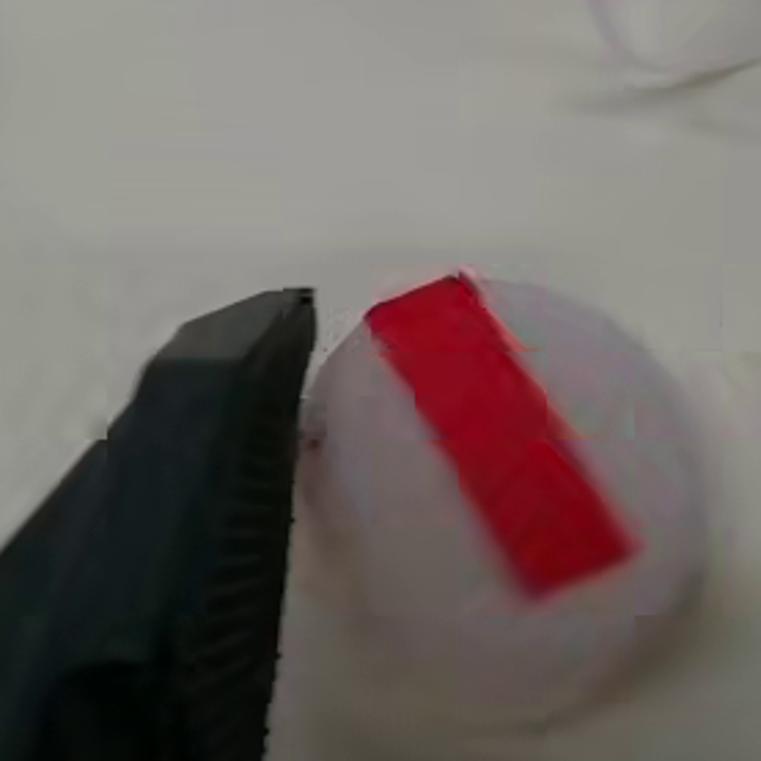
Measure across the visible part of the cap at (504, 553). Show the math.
Actual size ~ 3.9 cm
Edge pixels: (504, 281), (504, 723)
Size in the image = 723 - 281 = 442 px
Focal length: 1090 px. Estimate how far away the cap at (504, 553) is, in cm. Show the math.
Depth = focal length * actual size / size in the image = 1090 * 3.9 / 442 = 9.6 cm
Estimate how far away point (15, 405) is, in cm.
11.0
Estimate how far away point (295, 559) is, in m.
0.099
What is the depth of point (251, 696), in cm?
7.1
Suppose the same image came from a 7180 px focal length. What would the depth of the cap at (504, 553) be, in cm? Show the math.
Depth = focal length * actual size / size in the image = 7180 * 3.9 / 442 = 63.4 cm
